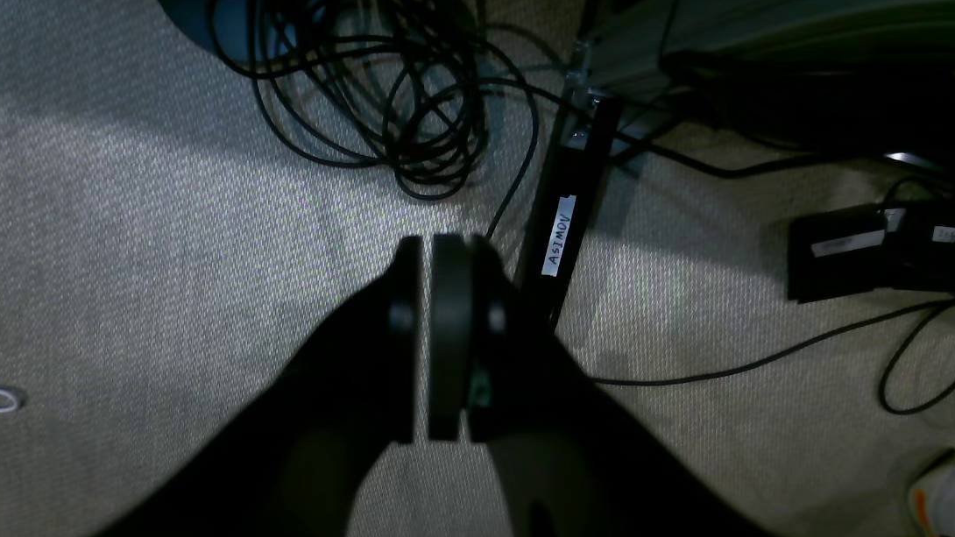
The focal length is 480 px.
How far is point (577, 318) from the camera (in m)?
0.774
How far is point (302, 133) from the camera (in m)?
0.685
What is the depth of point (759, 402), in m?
0.830
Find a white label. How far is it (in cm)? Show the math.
Pixel: (565, 221)
Edge pixels: (548, 275), (568, 196)
Size in pixels = sqrt((568 - 548)^2 + (275 - 196)^2) = 81 px
Actual size: about 11.3 cm
Distance from the camera = focal length * actual size / size in pixels = 480 * 11.3 / 81 = 67.0 cm
